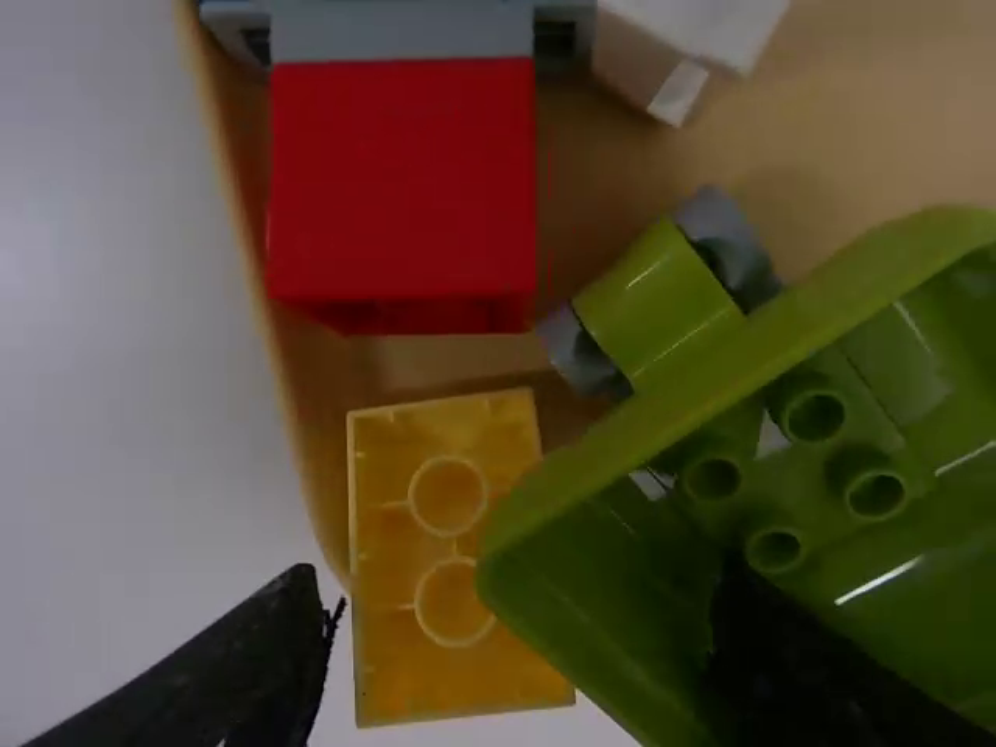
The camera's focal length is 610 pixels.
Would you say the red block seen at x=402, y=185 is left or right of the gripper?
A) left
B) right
A)
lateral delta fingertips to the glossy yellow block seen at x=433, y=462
left 0.5 inches
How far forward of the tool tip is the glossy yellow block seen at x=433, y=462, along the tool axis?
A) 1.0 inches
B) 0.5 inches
B)
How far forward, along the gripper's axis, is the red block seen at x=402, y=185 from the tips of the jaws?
0.2 inches
